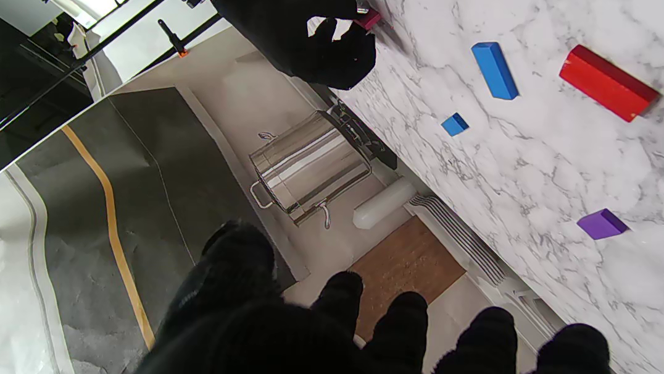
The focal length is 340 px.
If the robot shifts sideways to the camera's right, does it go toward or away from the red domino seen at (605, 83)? Toward.
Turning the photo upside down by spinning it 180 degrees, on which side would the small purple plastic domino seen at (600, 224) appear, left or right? Left.
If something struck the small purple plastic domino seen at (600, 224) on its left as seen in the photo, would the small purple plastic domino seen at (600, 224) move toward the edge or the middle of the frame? The edge.
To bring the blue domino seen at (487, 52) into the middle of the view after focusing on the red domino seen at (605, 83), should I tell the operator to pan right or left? Left.
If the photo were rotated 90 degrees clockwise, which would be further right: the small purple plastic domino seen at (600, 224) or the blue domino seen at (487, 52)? The blue domino.
